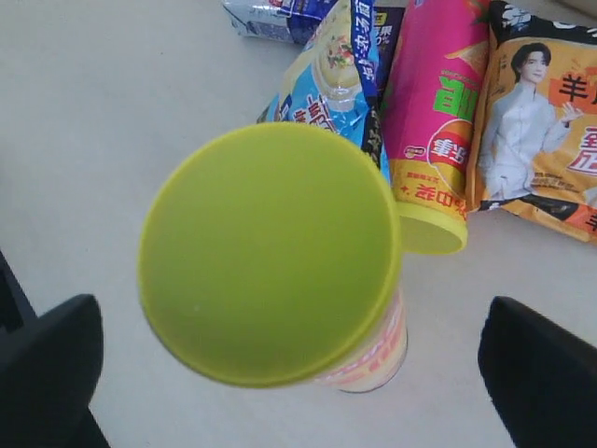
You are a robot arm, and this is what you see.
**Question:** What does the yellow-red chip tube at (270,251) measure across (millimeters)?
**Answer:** 68 mm.

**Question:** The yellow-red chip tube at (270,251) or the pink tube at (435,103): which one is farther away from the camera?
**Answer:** The pink tube.

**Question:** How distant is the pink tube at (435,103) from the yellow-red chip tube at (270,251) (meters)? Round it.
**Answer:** 0.21 m.

